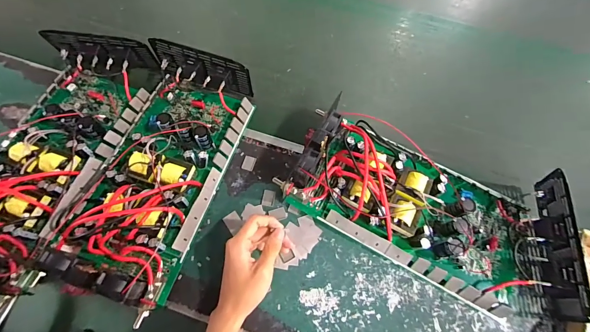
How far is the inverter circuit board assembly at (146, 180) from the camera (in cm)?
47.0
